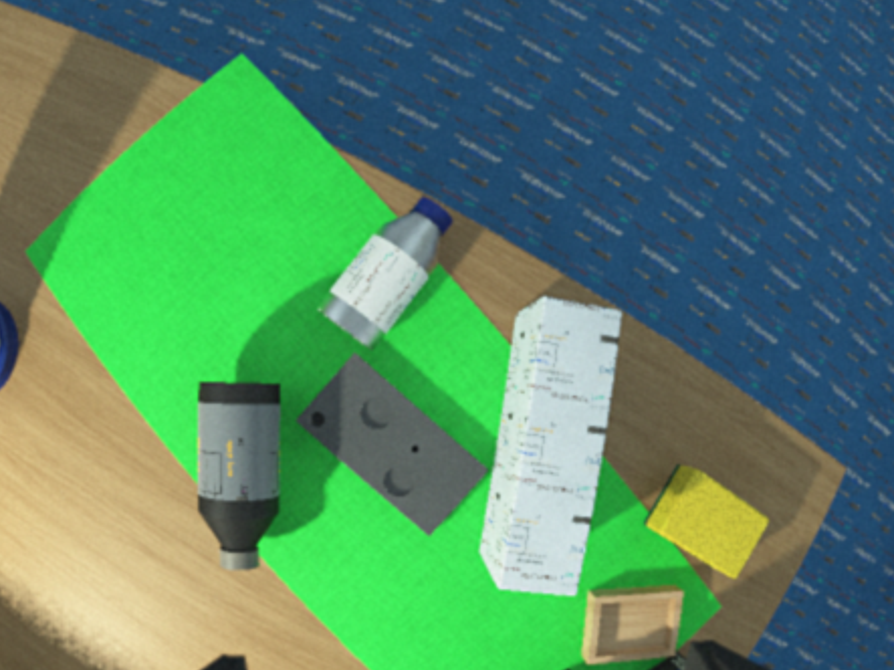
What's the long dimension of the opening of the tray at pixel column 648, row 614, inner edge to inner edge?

About 7 centimeters.

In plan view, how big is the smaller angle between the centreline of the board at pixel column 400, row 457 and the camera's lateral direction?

About 41°.

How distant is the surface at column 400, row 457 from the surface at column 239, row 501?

About 12 centimeters.

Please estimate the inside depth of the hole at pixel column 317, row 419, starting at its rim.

About 1 centimeter.

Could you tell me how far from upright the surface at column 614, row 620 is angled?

About 90°.

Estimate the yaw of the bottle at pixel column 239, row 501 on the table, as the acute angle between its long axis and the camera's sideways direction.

About 89°.

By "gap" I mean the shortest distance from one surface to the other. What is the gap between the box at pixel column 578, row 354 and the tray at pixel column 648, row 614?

About 5 centimeters.

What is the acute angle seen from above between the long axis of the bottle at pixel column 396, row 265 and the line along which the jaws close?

About 53°.

